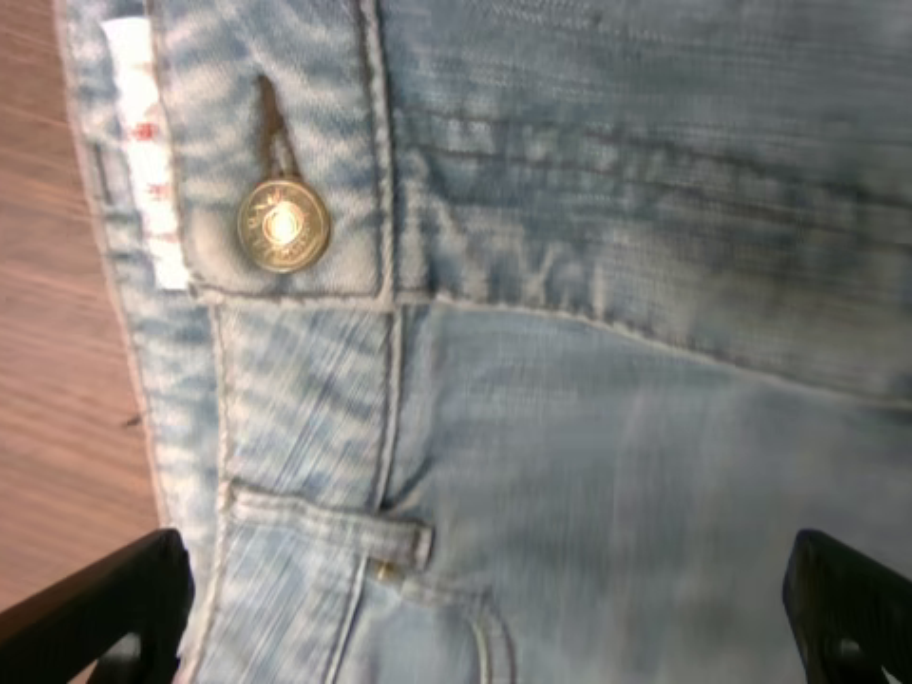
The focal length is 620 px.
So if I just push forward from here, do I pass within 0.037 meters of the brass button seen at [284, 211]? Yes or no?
No
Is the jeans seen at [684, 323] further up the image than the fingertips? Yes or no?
Yes.
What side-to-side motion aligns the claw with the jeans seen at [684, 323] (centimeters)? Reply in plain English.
The TCP must translate sideways to align with the jeans seen at [684, 323], by 4.3 centimeters to the right.
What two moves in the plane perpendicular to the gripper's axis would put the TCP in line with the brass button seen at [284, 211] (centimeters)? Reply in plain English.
The in-plane displacement from the gripper axis to the brass button seen at [284, 211] amounts to 4.3 centimeters to the left and 4.0 centimeters up.
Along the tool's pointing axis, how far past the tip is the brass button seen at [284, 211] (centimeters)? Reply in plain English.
The forward distance from the fingertips along the gripper's axis to the brass button seen at [284, 211] is 5.7 centimeters.
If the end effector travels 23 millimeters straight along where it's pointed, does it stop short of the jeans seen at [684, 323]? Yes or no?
Yes
